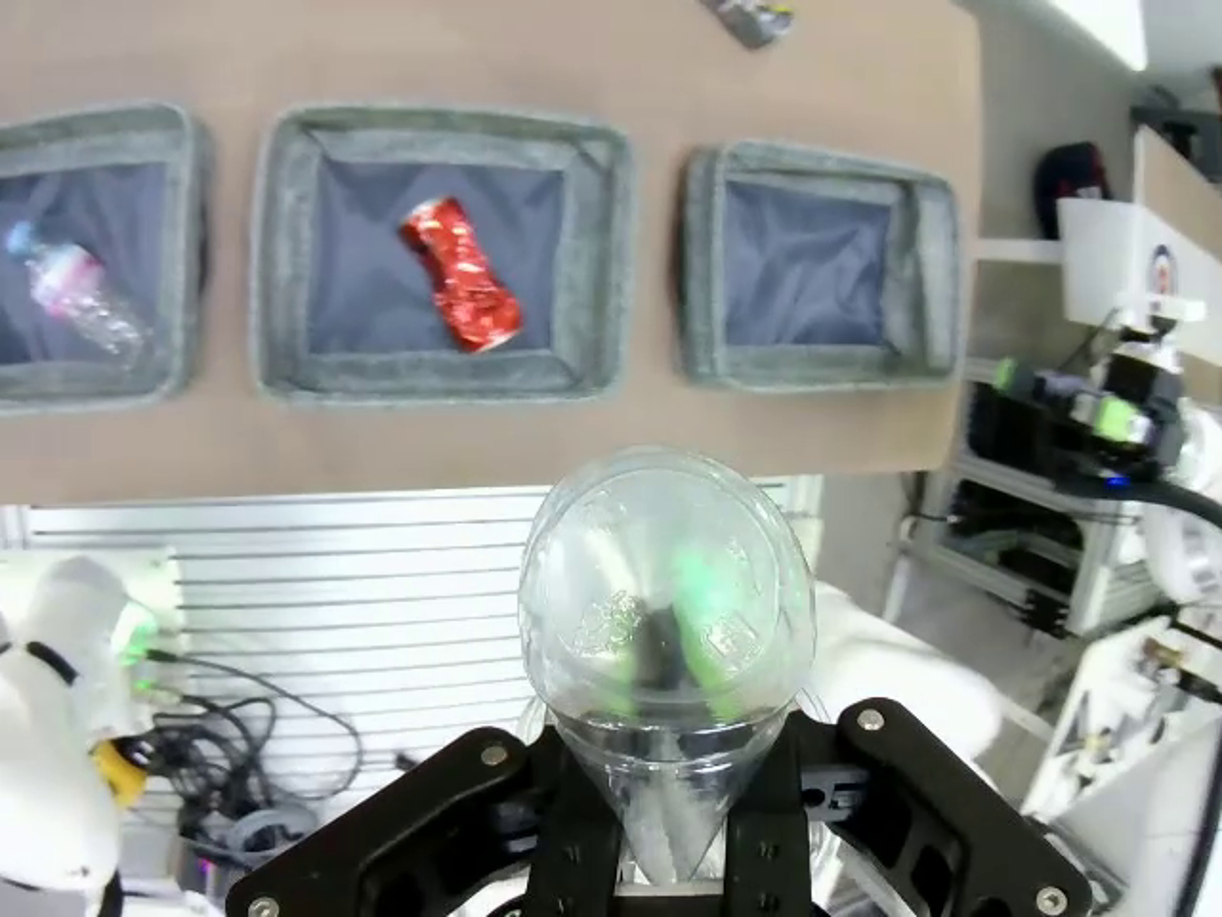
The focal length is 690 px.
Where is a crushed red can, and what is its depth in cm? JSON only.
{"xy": [461, 277], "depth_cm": 51.3}
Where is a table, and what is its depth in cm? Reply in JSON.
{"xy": [380, 48], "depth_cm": 47.7}
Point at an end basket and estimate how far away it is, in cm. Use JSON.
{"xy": [96, 381], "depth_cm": 45.6}
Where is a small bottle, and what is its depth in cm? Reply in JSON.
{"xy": [73, 298], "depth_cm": 39.9}
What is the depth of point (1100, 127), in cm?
198.4
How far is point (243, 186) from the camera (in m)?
0.469
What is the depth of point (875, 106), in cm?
65.0
